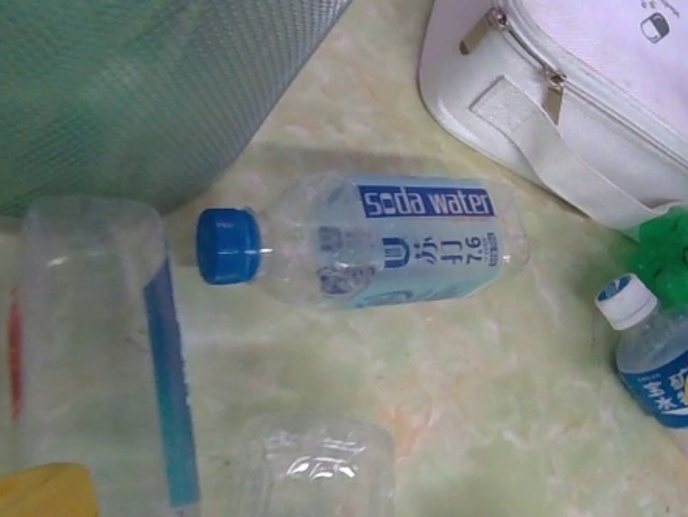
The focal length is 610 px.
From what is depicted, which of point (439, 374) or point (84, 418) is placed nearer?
point (84, 418)

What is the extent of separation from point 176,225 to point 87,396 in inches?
4.23

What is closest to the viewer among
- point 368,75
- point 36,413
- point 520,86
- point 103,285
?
point 36,413

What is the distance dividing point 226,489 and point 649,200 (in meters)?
0.32

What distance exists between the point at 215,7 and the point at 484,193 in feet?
0.60

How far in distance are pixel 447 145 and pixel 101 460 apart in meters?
0.28

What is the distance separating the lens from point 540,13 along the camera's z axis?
33.0cm

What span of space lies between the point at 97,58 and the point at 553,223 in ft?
1.06

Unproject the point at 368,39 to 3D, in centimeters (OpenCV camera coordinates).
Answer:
(1.6, -14.3, 40.3)

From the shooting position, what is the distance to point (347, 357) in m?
0.30

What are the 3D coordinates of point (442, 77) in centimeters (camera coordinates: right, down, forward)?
(6.2, -11.3, 38.0)

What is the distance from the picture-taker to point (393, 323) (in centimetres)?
32.2

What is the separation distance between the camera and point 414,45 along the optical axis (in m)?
0.42

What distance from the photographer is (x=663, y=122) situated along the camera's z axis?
13.71 inches

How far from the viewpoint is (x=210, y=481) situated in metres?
0.25

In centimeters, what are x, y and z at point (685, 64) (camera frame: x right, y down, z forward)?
(23.3, -13.2, 39.9)

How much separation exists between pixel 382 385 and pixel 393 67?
0.21 metres

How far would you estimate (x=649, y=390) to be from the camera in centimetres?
35.6

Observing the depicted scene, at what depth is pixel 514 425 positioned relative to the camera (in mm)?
329

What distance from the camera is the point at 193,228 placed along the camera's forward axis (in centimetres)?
29.5

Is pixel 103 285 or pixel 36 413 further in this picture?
pixel 103 285

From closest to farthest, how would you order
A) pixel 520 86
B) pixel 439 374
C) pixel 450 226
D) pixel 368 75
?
pixel 450 226, pixel 439 374, pixel 520 86, pixel 368 75

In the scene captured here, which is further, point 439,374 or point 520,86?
point 520,86
